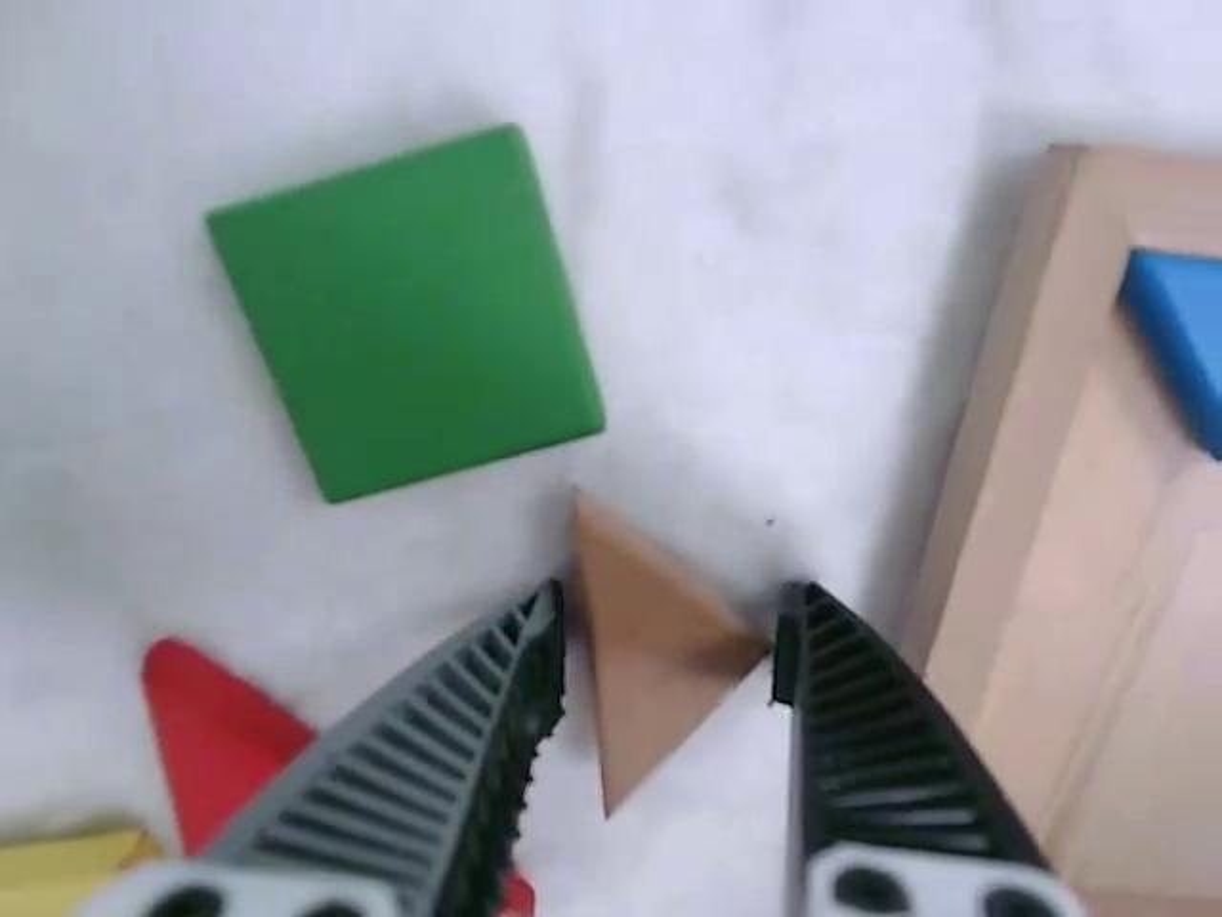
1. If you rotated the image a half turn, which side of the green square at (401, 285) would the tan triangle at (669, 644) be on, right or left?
left
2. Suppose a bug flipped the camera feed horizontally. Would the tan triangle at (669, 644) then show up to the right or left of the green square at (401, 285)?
left
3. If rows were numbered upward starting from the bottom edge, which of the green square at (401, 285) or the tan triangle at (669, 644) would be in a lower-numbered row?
the tan triangle
